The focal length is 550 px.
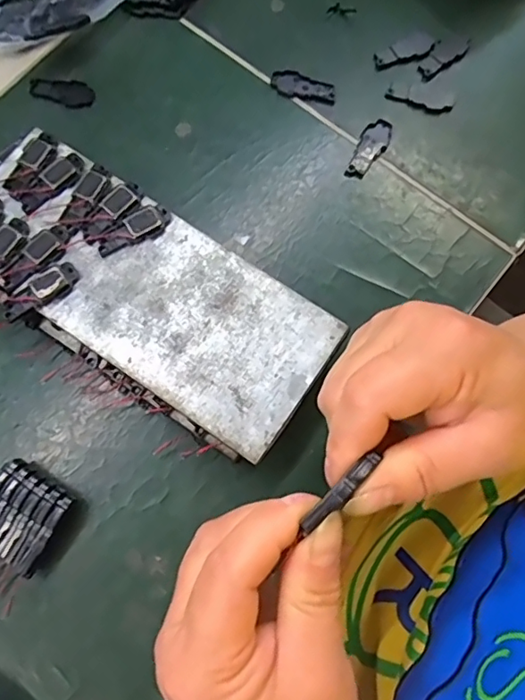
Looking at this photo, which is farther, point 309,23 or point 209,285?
point 309,23

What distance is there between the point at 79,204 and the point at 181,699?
0.222 meters

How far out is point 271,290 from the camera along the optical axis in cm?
26.7

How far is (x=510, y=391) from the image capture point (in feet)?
0.638

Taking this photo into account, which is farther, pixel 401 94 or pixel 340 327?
pixel 401 94

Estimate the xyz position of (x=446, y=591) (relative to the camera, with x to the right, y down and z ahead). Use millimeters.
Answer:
(88, 115, 259)

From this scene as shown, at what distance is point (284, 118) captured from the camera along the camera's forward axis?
0.324 metres

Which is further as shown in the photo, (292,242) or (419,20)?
(419,20)

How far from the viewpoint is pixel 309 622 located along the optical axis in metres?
0.183

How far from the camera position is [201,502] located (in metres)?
0.266

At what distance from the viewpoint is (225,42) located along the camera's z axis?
0.340m

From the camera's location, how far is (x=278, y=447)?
0.267m

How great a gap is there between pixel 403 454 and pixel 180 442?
0.401 ft

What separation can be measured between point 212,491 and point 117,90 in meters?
0.244

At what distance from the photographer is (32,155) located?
0.284m

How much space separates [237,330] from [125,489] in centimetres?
9.6

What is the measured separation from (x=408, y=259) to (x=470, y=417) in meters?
0.126

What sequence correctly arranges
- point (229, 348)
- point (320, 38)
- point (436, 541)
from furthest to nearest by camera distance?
1. point (320, 38)
2. point (436, 541)
3. point (229, 348)

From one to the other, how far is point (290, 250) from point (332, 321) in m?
0.060

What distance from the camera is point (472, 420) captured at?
0.196 m

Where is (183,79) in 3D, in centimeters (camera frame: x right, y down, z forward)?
(-4.8, -16.3, 33.0)

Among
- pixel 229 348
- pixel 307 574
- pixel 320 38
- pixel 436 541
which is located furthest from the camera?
pixel 320 38

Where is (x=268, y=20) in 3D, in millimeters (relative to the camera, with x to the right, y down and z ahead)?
(4, -207, 342)
